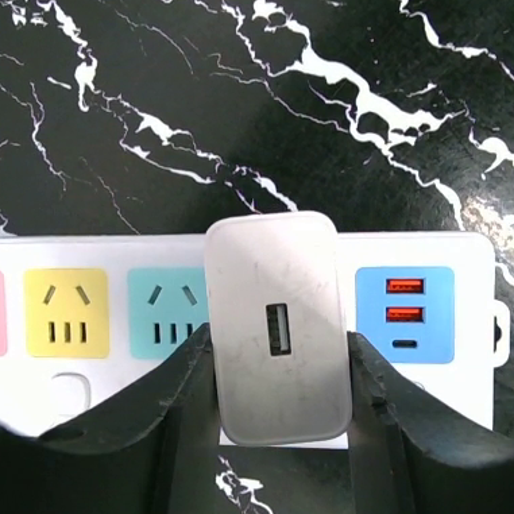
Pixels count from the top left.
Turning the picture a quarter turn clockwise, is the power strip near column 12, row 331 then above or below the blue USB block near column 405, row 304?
above
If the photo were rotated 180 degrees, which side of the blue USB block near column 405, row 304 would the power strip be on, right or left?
right
